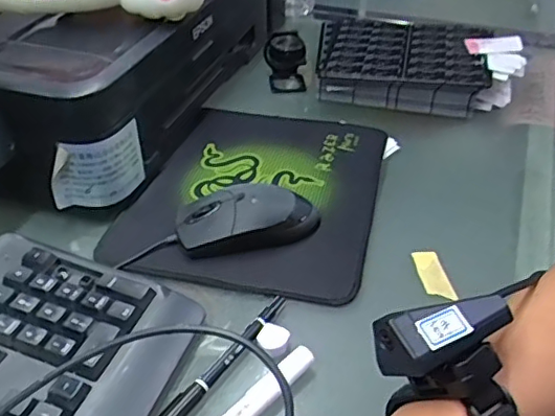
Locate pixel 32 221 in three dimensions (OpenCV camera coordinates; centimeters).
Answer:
(-21.3, 1.1, 51.8)

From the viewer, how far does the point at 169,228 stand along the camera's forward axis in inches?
19.02

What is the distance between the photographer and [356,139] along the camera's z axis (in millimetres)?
602

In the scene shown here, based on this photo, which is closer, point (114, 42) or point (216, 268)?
point (216, 268)

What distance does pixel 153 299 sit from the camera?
403mm

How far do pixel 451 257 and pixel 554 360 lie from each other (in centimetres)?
15.1

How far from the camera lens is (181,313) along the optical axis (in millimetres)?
407

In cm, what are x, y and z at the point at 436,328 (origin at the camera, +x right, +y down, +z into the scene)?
(7.9, 6.0, 29.4)

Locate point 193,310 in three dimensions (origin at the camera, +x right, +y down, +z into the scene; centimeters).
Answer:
(-5.9, 7.2, 41.3)

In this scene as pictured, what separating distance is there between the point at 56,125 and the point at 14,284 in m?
0.13

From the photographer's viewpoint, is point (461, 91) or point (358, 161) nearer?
point (358, 161)

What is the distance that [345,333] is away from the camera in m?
0.40

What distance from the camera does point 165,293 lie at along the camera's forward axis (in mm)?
409

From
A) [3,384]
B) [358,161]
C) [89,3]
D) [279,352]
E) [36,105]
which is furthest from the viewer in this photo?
[358,161]

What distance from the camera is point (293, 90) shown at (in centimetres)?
70.9

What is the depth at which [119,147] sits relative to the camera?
477 mm

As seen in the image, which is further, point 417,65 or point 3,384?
point 417,65

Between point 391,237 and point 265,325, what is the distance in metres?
0.15

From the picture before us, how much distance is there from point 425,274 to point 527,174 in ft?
0.61

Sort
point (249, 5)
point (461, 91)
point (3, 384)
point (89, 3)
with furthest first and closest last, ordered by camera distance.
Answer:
point (249, 5)
point (461, 91)
point (89, 3)
point (3, 384)

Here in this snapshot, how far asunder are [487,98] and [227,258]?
38.6 cm

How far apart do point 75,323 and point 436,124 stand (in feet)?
1.44

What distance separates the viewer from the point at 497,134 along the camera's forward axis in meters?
0.64
